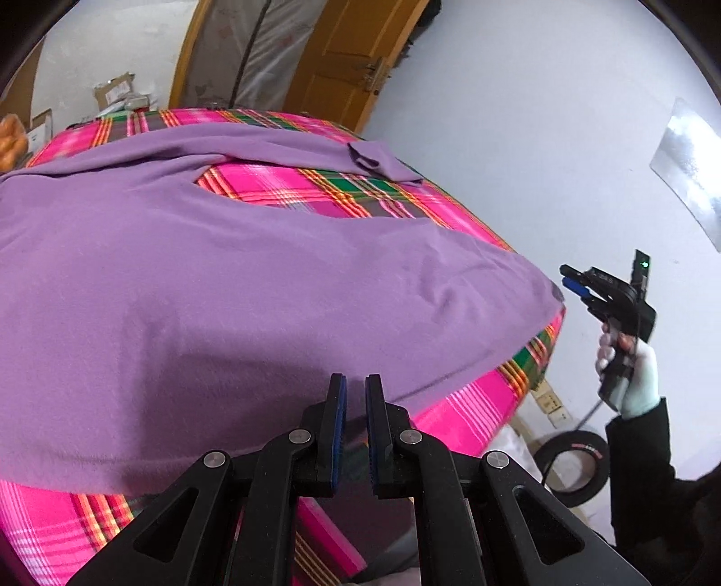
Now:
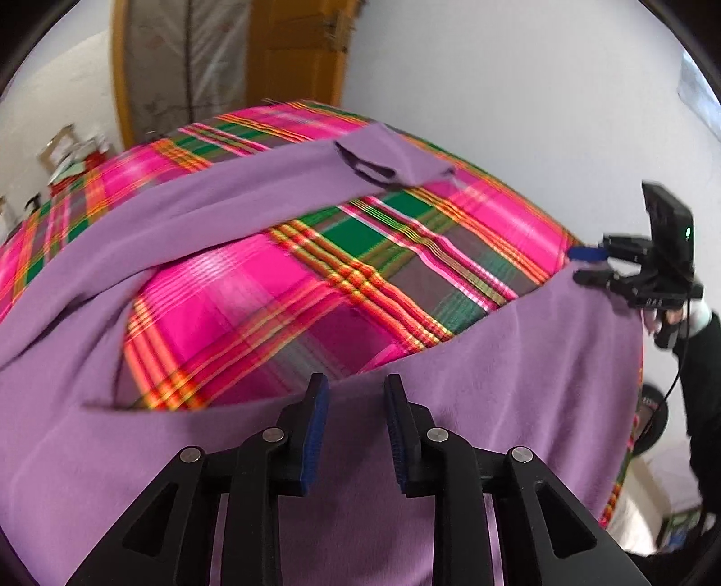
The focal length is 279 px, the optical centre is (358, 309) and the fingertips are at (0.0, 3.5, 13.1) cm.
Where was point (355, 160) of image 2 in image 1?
[357, 155]
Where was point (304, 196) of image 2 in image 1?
[320, 161]
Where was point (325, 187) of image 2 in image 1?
[333, 162]
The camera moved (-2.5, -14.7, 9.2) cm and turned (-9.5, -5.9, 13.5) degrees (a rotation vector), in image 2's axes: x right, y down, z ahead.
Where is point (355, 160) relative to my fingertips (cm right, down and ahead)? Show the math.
In image 1: (357, 155)
Lens distortion: too large to triangulate
Estimated depth ~ 25.5 cm
Right of the camera ~ -0.4 cm
Down from the camera ~ -15.2 cm
From the fingertips = (right, down, depth) - fingertips = (-0.4, -15.2, 25.5) - (0.0, 3.5, 13.1) = (-0.4, -18.7, 12.4) cm
Between the fingers? no
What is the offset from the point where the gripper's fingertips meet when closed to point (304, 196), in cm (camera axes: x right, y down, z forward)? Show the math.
In image 1: (320, 161)
Lens distortion: too large to triangulate
Estimated depth ~ 21.8 cm
Right of the camera ~ -4.6 cm
Down from the camera ~ -9.5 cm
From the fingertips = (right, down, depth) - fingertips = (-4.6, -9.5, 21.8) - (0.0, 3.5, 13.1) = (-4.6, -13.0, 8.7) cm
Between the fingers? no
